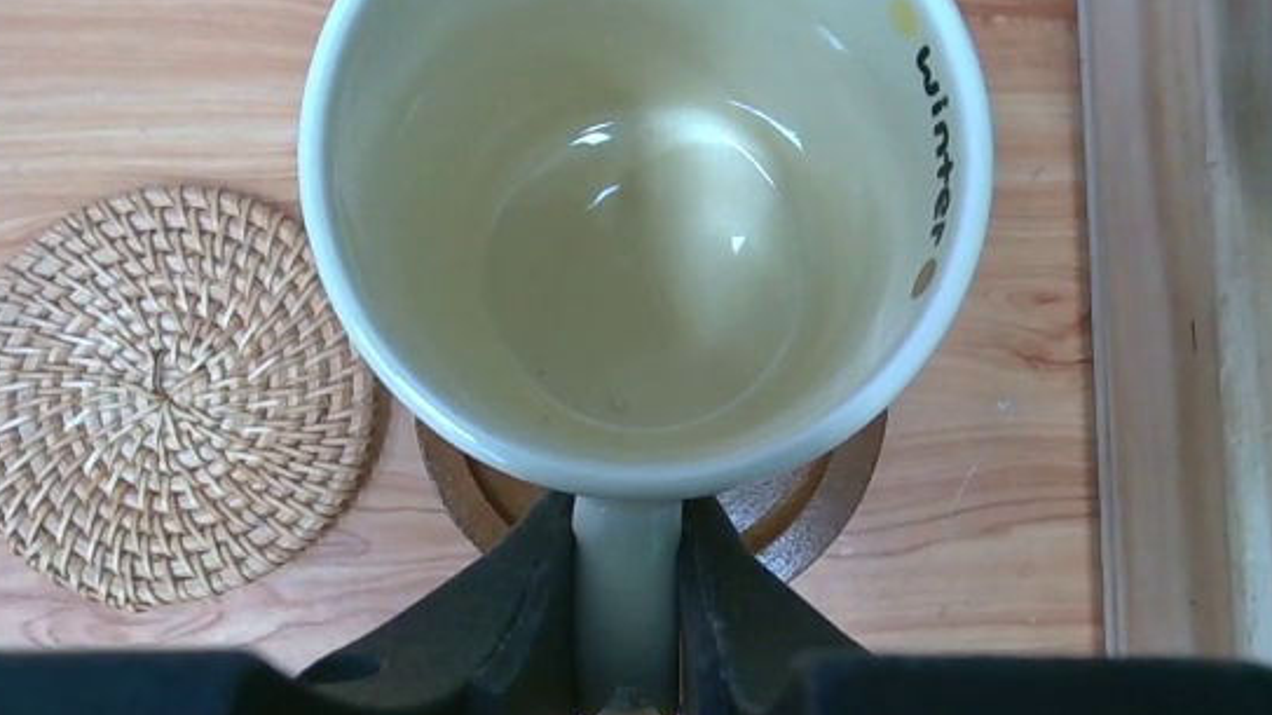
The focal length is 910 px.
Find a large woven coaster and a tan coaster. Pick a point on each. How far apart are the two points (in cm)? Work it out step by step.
Large woven coaster: at (160, 416), depth ≈ 21.1 cm
Tan coaster: at (790, 516), depth ≈ 20.9 cm
Gap across the image ≈ 14.8 cm
Depth gap = 21.1 - 20.9 = 0.2 cm
Distance = √(gap across the image² + depth gap²) = √(14.8² + 0.2²) = 14.8 cm
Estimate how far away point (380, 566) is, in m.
0.216
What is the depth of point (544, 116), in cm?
13.8
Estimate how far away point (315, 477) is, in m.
0.211
